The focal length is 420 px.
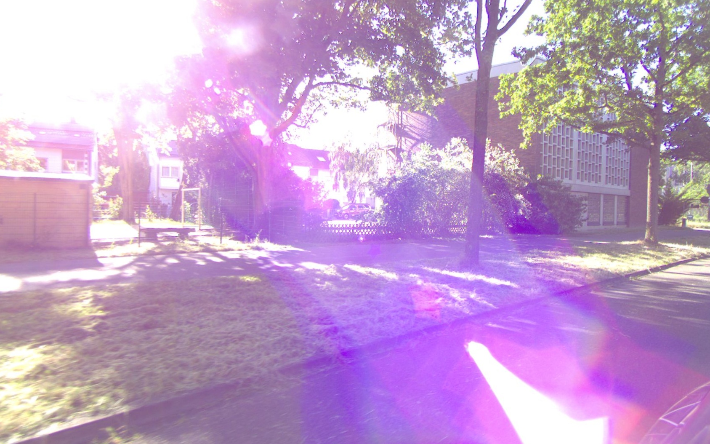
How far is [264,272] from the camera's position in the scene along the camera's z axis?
7988 millimetres

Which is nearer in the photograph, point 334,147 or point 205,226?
point 205,226

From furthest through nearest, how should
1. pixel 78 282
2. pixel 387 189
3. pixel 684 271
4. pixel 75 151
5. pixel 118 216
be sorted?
pixel 75 151
pixel 118 216
pixel 387 189
pixel 684 271
pixel 78 282

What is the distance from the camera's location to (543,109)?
1960cm

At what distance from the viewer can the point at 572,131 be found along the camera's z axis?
28.6m

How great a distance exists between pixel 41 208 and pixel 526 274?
41.0 ft

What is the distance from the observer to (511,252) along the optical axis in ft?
41.5

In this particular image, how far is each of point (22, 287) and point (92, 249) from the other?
15.6 ft

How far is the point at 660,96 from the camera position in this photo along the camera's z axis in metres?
16.9

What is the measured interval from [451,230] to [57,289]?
1727cm

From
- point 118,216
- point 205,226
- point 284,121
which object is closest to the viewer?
point 284,121

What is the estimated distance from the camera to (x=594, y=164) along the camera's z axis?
30.8m

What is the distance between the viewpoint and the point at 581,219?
2541cm

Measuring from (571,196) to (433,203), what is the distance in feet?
37.3

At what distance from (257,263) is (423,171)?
10.5 meters

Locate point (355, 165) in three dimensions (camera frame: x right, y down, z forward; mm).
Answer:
(29, -6812, 52342)

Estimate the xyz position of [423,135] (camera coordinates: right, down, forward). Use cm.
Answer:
(518, -631, 3176)

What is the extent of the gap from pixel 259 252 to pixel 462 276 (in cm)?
557

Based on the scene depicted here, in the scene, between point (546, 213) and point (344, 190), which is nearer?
point (546, 213)

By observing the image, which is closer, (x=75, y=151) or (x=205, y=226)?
(x=205, y=226)

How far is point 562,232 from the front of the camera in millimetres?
23919

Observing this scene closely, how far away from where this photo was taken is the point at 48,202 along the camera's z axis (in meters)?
11.3

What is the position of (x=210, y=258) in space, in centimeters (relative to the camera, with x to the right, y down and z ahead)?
(-349, 85, 993)
